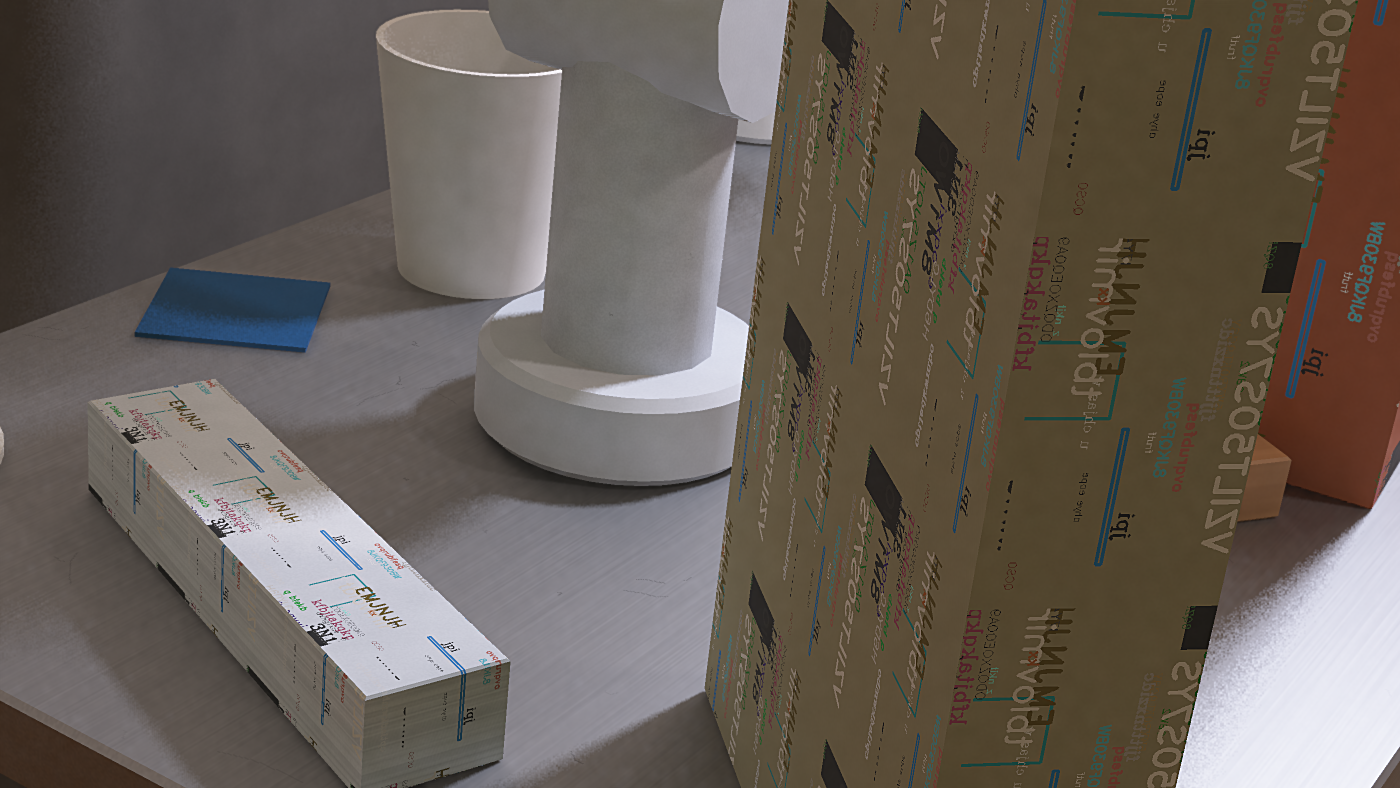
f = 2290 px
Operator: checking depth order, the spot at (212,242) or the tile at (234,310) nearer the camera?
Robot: the tile at (234,310)
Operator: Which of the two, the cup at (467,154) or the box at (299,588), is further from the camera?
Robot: the cup
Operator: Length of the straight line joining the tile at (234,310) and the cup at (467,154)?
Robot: 11.3 cm
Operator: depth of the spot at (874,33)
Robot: 53.9 cm
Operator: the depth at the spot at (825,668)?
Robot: 57.7 cm
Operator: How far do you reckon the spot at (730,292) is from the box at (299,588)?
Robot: 36.7 cm
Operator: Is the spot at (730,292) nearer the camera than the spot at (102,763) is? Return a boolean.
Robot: false
